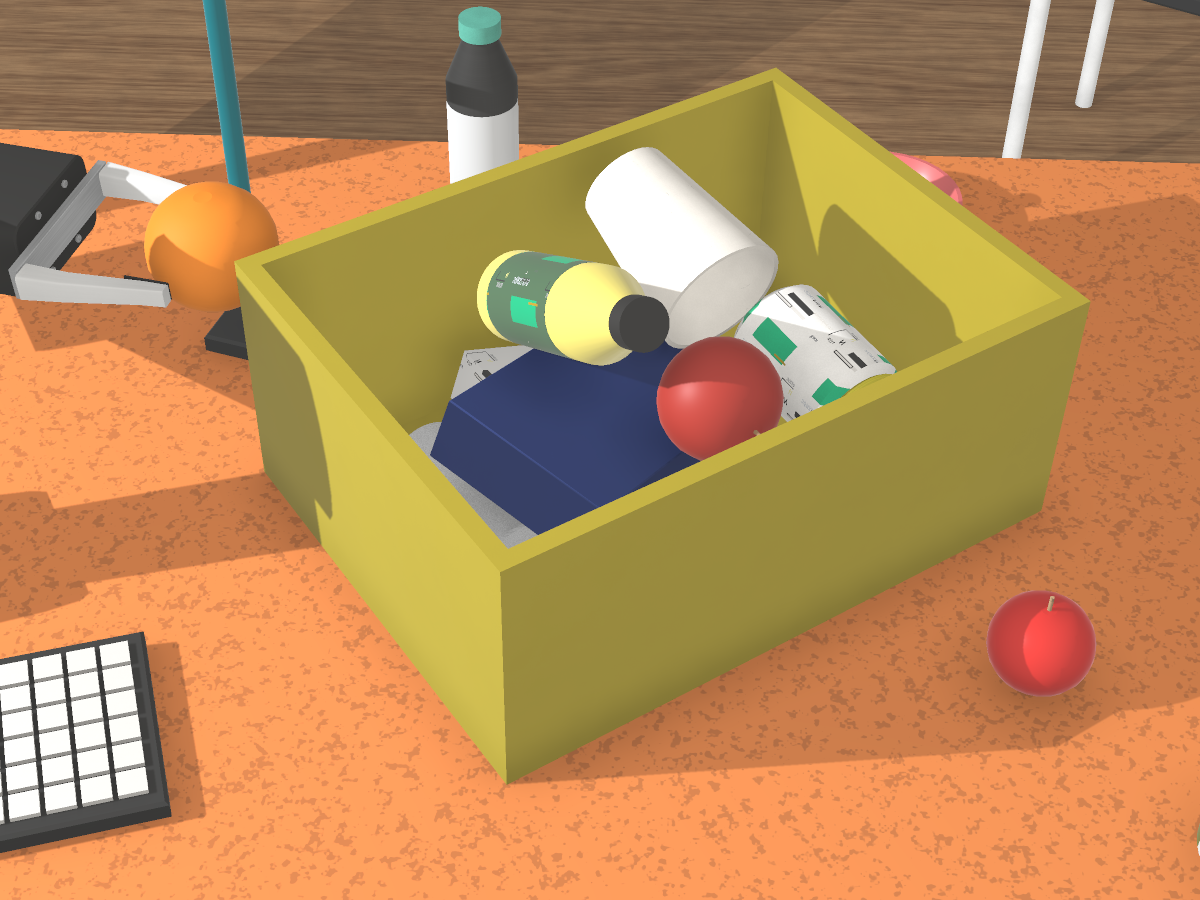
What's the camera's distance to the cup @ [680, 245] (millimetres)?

1156 millimeters.

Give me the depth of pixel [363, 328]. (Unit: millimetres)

1212 millimeters.

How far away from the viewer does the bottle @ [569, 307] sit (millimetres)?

1053 millimeters.

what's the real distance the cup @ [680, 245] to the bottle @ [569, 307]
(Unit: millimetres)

129 millimeters.

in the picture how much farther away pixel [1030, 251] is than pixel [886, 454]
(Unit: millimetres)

346 millimeters.

